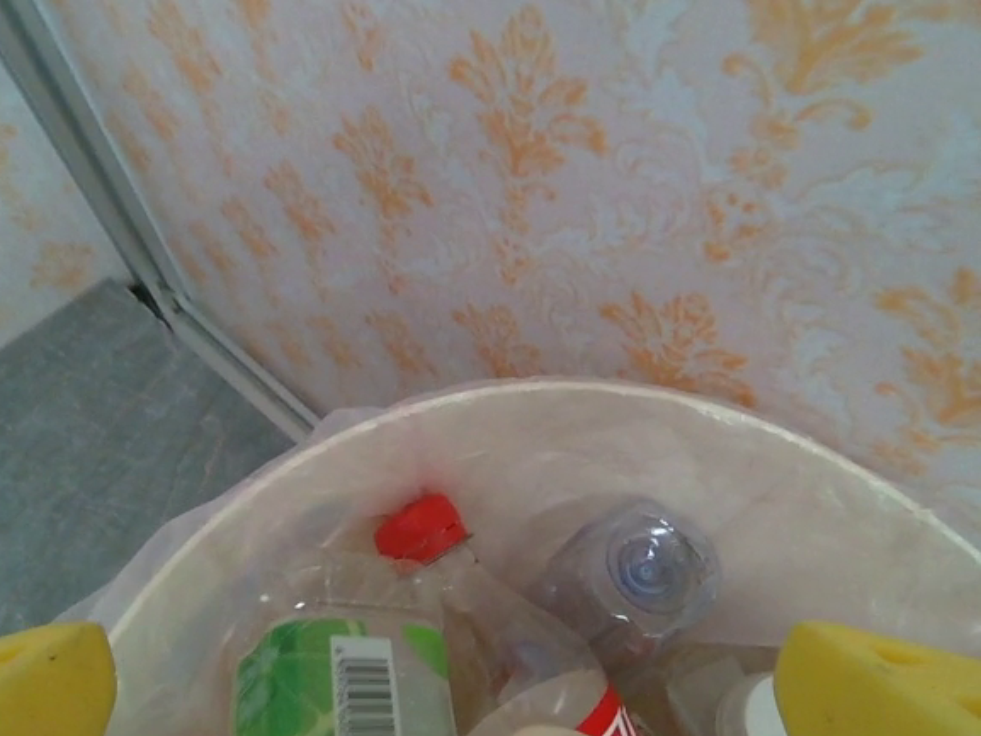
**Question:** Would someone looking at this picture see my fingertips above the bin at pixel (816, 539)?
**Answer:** No.

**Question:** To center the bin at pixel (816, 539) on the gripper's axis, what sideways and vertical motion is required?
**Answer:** The alignment correction needed for the bin at pixel (816, 539) in the gripper's frame is 0.114 metres to the right and 0.054 metres down.

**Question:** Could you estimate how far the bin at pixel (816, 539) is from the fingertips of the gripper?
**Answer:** About 0.157 metres straight-line.

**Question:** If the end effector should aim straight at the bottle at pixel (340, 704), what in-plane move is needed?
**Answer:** That's 0.026 metres to the left and 0.066 metres down.

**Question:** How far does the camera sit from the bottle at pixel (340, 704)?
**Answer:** About 0.163 metres from the camera.

